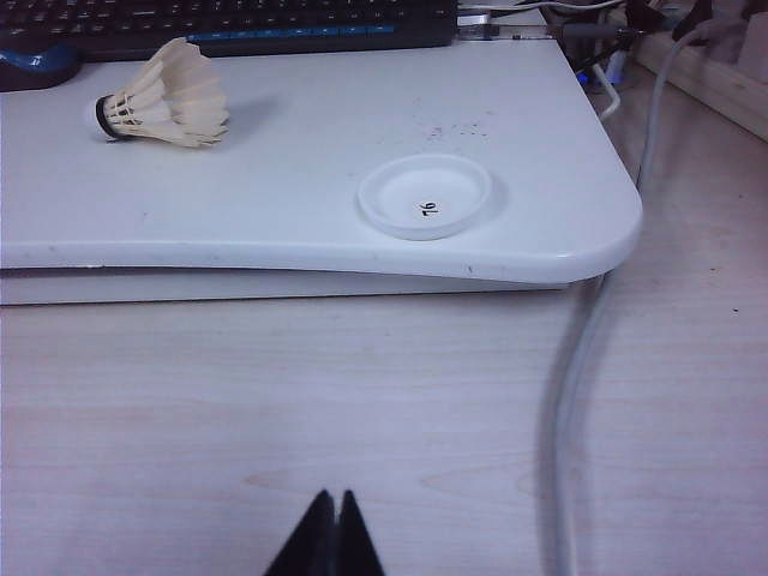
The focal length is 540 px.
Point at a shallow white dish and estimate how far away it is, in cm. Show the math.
Location: (426, 195)
Opposite edges: (357, 198), (492, 198)
Size in the image = 492 - 357 = 135 px
True size: about 7.0 cm
Depth = focal length * true size / size in the image = 540 * 7.0 / 135 = 28.0 cm
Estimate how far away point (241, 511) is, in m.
0.230
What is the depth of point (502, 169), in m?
0.305
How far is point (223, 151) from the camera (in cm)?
34.0
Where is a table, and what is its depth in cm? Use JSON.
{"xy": [300, 258], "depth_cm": 27.1}
